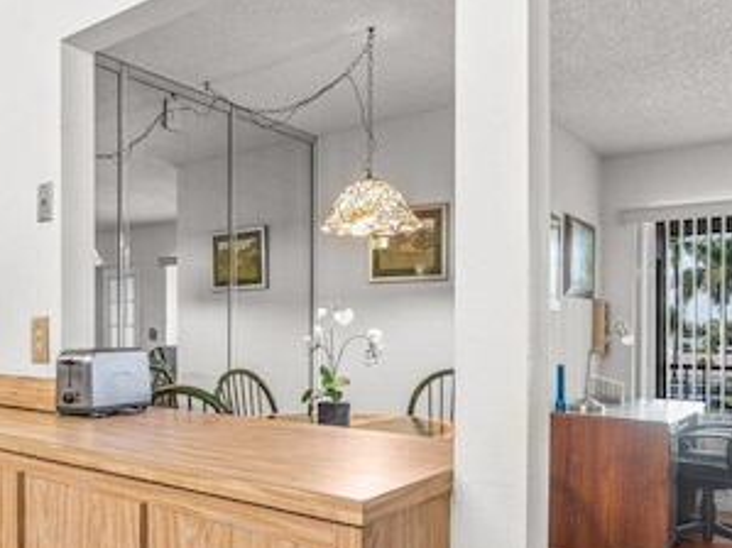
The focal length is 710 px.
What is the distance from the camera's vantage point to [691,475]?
420cm

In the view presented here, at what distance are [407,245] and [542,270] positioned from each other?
334 centimetres

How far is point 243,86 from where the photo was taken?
13.3 feet

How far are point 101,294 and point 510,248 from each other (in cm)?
283

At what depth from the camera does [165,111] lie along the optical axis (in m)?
4.03

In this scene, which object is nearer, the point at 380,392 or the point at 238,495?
the point at 238,495

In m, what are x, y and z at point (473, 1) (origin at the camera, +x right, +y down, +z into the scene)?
(0.17, -0.47, 1.36)

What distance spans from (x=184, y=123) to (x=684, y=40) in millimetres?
2532

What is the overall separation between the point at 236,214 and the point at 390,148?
1082mm

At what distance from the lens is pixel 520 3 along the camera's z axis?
132 cm

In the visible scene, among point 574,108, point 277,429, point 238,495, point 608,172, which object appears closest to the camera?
point 238,495

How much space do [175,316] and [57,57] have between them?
2.81m

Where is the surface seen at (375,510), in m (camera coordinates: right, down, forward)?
(0.01, 0.36, 1.05)

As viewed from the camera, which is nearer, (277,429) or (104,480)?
(104,480)

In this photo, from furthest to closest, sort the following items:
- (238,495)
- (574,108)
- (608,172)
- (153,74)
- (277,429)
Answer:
(608,172) → (574,108) → (153,74) → (277,429) → (238,495)

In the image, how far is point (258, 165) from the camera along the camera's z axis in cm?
489

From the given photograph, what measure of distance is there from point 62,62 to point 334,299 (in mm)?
3052

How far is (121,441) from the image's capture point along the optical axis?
149 centimetres

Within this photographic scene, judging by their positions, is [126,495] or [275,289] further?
[275,289]

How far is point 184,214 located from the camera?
4.95 meters

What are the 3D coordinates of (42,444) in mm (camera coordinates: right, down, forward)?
(-703, 368, 1422)

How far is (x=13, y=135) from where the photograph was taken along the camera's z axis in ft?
7.23

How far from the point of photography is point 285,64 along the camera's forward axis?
372cm
